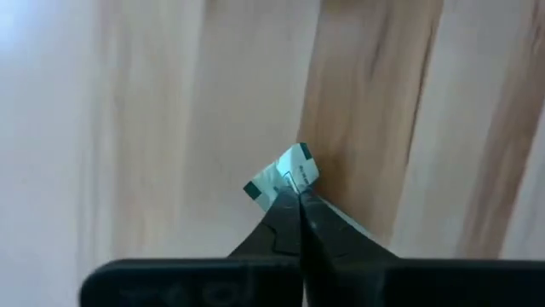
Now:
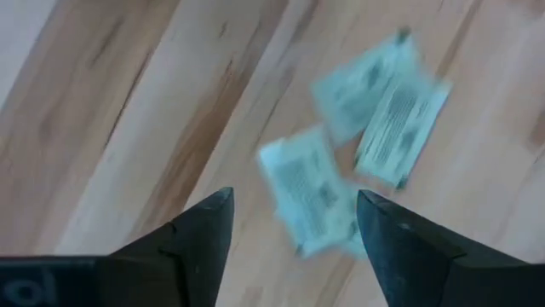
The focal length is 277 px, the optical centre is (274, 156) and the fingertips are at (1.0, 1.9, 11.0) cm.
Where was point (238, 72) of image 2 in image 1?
out of view
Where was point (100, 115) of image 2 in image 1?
[393, 129]
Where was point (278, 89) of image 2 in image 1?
out of view
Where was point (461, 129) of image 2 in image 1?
out of view
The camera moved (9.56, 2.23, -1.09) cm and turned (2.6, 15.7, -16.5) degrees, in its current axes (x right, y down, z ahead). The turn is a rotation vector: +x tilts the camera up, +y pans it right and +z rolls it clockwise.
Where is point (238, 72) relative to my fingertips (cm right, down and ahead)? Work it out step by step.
Match in image 1: out of view, so can't triangulate
Depth by eye ≈ 13.5 cm
Right of the camera = (x − centre x) × depth ÷ focal length = (238 − 274) × 13.5 ÷ 277 = -1.8 cm
Down from the camera = (y − centre y) × depth ÷ focal length = (72 − 156) × 13.5 ÷ 277 = -4.1 cm
From the fingertips = (right, down, depth) − fingertips = (-1.8, -4.1, 13.5) − (1.0, 1.9, 11.0) = (-2.8, -6.0, 2.5) cm
Between the fingers? no
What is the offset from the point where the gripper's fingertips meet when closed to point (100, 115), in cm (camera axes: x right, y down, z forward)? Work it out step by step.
Match in image 1: (393, 129)
Lens distortion: small
With the camera's turn undone = (393, 129) rotated by (-2.6, -15.7, 16.5) degrees = (312, 165)
Parallax in x = 312 − 100 = 212 px
Pixels from centre = 312 − 274 = 38 px
Depth = (focal length × move right − pixels from centre × move ahead) ÷ parallax = (277 × 9.56 − 38 × (-1.09)) ÷ 212 = (2648.12 − (-41.42)) ÷ 212 = 2689.54 ÷ 212 = 12.7 cm
Right of the camera = (x − centre x) × depth ÷ focal length = (100 − 274) × 12.7 ÷ 277 = -8.0 cm
Down from the camera = (y − centre y) × depth ÷ focal length = (115 − 156) × 12.7 ÷ 277 = -1.9 cm
From the fingertips = (right, down, depth) − fingertips = (-8.0, -1.9, 12.7) − (1.0, 1.9, 11.0) = (-9.0, -3.8, 1.7) cm
Between the fingers? no
